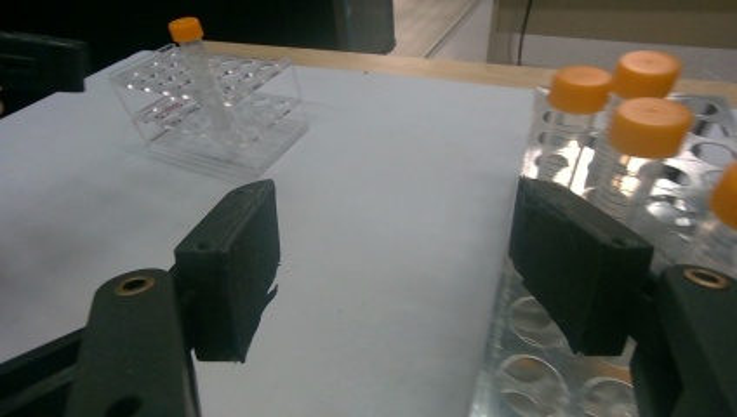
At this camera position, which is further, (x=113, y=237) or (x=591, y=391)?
(x=113, y=237)

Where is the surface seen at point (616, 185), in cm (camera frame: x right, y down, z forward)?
(8.6, -0.9, 13.0)

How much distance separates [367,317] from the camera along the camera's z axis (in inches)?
8.64

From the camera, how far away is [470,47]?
2199 mm

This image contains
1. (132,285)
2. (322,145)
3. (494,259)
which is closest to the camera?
(132,285)

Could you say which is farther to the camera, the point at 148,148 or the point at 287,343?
the point at 148,148

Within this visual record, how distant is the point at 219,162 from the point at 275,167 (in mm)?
58

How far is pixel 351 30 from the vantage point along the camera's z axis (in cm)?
164.9

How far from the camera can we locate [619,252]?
0.07 m

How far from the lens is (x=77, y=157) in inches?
15.01

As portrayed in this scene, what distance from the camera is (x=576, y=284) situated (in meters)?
0.08

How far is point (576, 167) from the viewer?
0.16 metres

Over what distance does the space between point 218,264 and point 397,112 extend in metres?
0.34

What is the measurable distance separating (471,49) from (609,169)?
230.7 cm

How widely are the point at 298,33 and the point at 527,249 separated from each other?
61.85 inches

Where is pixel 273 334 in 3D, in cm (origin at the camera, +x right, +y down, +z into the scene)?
(-5.4, 7.2, 21.7)

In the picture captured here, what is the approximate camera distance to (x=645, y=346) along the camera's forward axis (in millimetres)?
69

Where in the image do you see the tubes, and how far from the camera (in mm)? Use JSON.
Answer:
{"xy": [649, 131], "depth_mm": 112}
